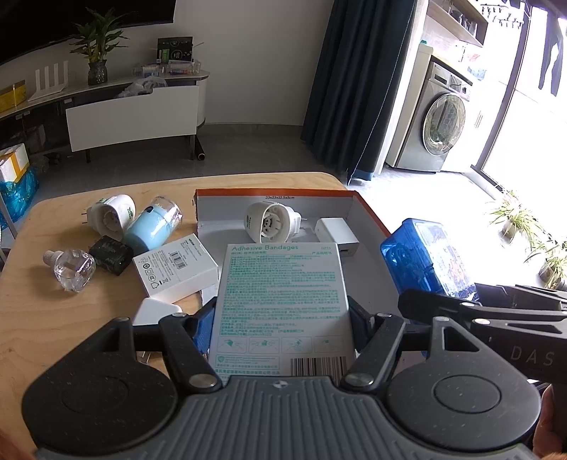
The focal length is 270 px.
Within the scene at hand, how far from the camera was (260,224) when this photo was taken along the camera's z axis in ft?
0.93

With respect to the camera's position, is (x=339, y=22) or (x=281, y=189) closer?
(x=281, y=189)

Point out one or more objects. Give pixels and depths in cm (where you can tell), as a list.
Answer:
- white charger block (336, 234): 32.7 cm
- light blue cylinder (150, 228): 26.6 cm
- wooden table (53, 318)
- small black adapter (110, 255): 24.8 cm
- shallow cardboard tray (368, 212): 35.5 cm
- clear glass bottle (72, 269)

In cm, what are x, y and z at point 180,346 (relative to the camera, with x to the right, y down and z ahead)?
(-3.2, 3.3, 7.5)

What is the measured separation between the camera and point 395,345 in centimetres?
7.4

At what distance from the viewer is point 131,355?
0.219 feet

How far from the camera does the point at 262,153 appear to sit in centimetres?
145.5

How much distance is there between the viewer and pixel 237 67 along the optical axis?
1296mm

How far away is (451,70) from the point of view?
1209 mm

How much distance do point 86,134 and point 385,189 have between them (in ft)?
5.12

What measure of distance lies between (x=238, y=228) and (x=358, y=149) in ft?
3.45

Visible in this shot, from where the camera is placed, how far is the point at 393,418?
46 millimetres

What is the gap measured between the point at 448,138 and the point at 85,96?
225.8 centimetres

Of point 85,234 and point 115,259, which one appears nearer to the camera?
point 115,259

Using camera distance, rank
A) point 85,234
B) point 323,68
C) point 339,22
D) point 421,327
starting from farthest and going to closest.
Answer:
point 323,68 → point 339,22 → point 85,234 → point 421,327

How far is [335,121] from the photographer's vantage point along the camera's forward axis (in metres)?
1.31

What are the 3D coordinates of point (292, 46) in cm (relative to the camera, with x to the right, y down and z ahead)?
(5.9, -118.9, 129.5)

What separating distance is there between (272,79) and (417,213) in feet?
3.87
